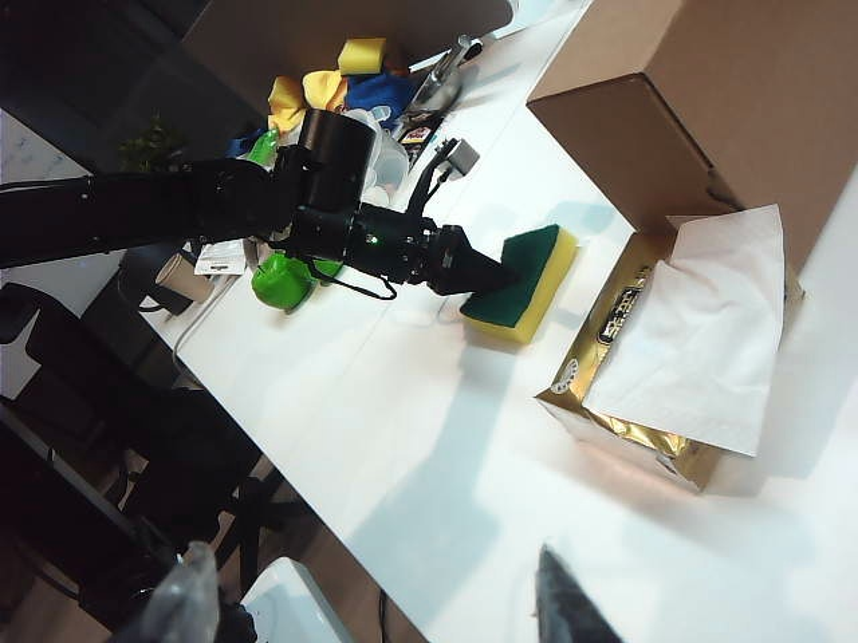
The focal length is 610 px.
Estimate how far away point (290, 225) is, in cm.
47.2
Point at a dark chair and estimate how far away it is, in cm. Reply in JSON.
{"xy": [136, 444], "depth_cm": 173.9}
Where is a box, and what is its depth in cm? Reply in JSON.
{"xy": [697, 109], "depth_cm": 29.9}
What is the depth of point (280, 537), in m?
2.075
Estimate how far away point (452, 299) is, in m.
0.629
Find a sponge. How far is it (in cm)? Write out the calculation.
Location: (523, 280)
Edges: (489, 334), (561, 227)
Apparent size = √((561 - 489)² + (334 - 227)²) = 129 px
Actual size ≈ 11.0 cm
Distance = focal length × actual size / apparent size = 610 × 11.0 / 129 = 52.0 cm
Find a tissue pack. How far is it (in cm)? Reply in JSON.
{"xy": [670, 363], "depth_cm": 32.3}
